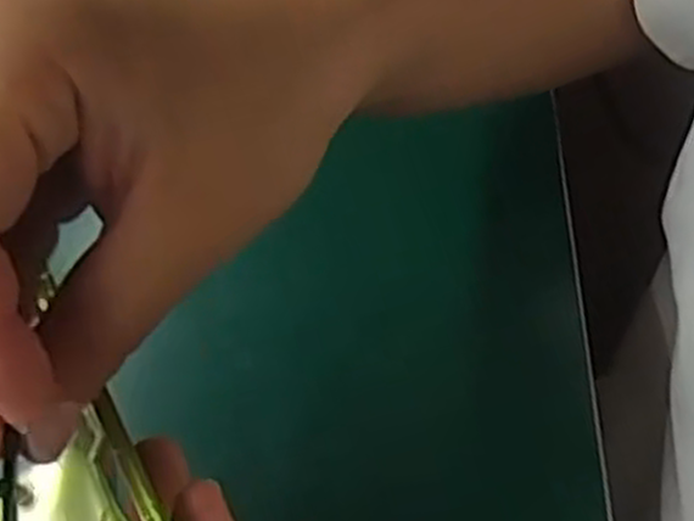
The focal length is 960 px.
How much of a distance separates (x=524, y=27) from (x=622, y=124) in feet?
0.619

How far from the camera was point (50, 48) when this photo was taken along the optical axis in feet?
0.536

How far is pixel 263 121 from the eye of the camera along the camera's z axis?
186mm

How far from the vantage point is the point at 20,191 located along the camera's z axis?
0.165 metres

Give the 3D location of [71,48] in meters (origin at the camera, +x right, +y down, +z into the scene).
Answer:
(-0.047, -0.036, 0.165)

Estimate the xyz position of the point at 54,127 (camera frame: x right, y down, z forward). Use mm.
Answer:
(-50, -23, 166)

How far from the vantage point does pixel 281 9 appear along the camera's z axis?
203 mm

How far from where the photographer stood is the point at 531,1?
0.282 m

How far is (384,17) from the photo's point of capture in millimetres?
219

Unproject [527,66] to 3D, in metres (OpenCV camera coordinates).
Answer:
(0.058, -0.062, 0.303)

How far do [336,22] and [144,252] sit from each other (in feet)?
0.215

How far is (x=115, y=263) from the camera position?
0.601ft

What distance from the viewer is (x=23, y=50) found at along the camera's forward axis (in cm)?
16.1

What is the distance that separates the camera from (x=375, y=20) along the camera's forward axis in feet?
0.708
